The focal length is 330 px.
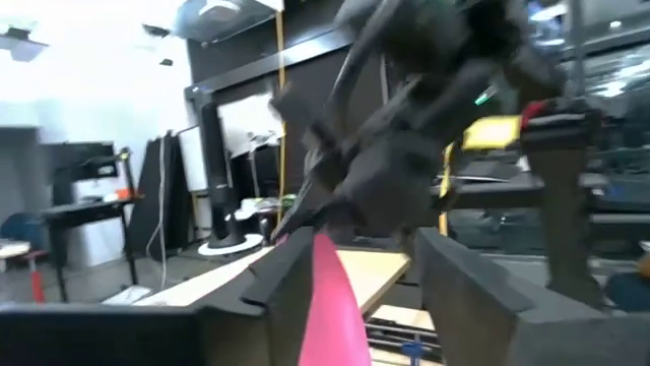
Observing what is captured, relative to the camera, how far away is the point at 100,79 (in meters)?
4.06

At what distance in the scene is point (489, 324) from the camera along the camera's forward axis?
63 millimetres

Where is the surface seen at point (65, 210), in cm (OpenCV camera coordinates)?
(-201.7, 19.2, 249.9)

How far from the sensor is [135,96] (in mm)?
4320

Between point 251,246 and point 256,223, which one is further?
point 256,223

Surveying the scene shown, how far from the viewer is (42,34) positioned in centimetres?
341.6

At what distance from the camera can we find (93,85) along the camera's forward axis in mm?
4017

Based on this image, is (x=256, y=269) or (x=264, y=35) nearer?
(x=256, y=269)

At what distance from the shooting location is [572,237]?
1.479 ft

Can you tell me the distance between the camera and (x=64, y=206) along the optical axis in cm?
250.2

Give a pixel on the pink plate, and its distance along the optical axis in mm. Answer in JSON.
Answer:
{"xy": [340, 306], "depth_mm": 329}

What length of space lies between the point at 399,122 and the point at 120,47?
16.717 feet

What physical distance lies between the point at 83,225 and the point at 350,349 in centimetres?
310.9

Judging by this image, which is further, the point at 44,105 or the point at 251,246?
the point at 44,105

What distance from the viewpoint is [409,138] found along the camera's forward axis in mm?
229

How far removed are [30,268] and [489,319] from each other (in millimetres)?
3410

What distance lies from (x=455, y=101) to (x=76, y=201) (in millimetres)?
3245

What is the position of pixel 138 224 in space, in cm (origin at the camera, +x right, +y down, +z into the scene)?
(-219.2, 44.2, 378.2)
